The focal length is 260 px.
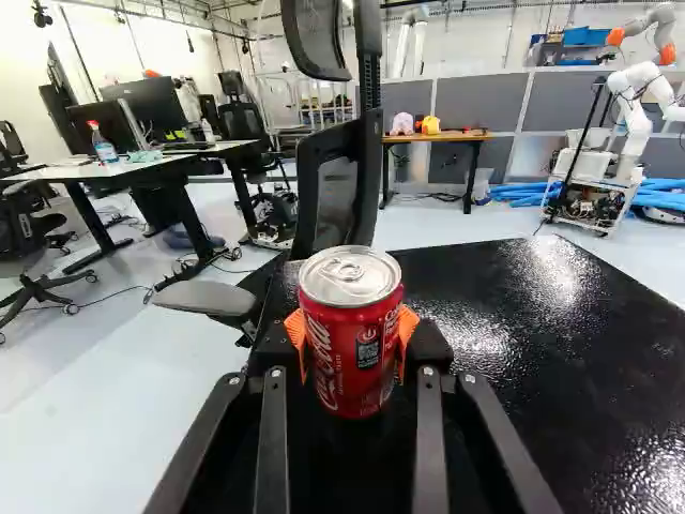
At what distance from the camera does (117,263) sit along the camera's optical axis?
2.212 meters

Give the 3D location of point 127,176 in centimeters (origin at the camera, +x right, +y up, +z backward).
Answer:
(-115.7, 47.3, -130.5)

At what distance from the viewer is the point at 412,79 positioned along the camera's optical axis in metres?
2.504

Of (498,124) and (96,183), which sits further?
(498,124)

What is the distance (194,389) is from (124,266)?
1703 millimetres

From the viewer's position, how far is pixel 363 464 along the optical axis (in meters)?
0.179

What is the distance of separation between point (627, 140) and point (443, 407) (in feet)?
9.319

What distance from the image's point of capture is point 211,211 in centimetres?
319.6

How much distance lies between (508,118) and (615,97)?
2.835 feet

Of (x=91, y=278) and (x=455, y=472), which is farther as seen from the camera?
(x=91, y=278)

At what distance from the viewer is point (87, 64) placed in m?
4.626

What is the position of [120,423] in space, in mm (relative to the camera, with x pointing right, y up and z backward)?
(-948, -638, -1023)

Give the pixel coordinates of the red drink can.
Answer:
(352, 322)

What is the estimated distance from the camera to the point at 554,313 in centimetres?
28.7

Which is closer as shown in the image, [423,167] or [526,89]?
[526,89]

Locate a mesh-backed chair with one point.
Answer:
(334, 177)

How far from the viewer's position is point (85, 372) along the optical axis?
1.251 m

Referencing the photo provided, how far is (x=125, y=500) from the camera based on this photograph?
79.8 cm

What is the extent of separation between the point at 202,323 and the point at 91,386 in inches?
20.99
